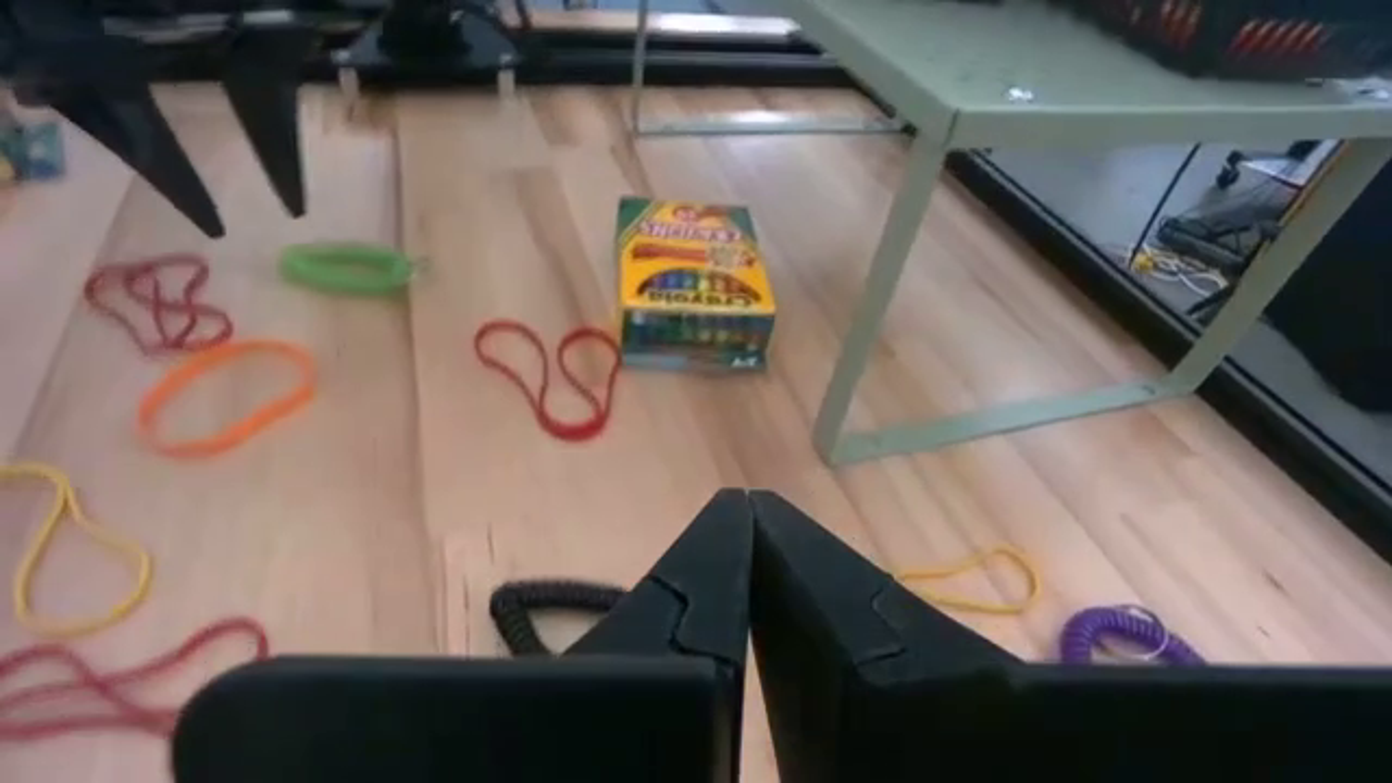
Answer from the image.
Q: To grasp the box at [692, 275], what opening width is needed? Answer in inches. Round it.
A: 3 in
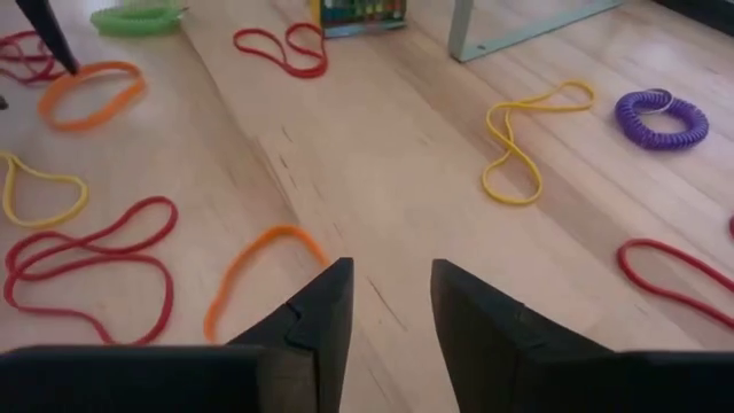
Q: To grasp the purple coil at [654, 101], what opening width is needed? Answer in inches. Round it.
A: 2 in
